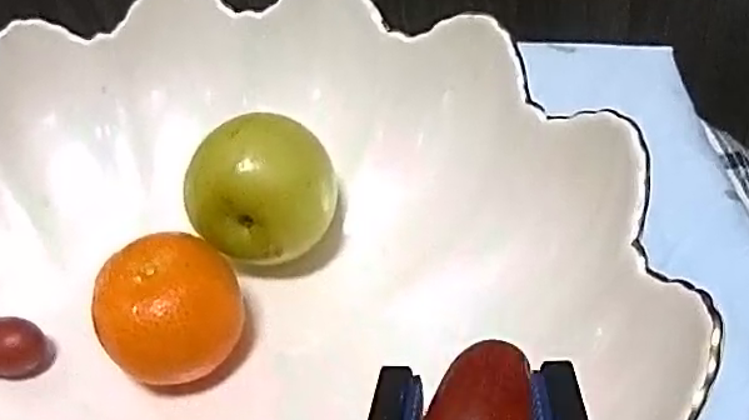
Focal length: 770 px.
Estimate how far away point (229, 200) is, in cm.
21.8
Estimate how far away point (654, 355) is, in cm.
15.9
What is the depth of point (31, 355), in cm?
20.6
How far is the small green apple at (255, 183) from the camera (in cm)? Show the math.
Real size ≈ 4.6 cm
Endpoints: (207, 135), (315, 243)
Apparent size = √((315 - 207)² + (243 - 135)²) = 153 px
Depth = focal length · real size / apparent size = 770 · 4.6 / 153 = 23.2 cm
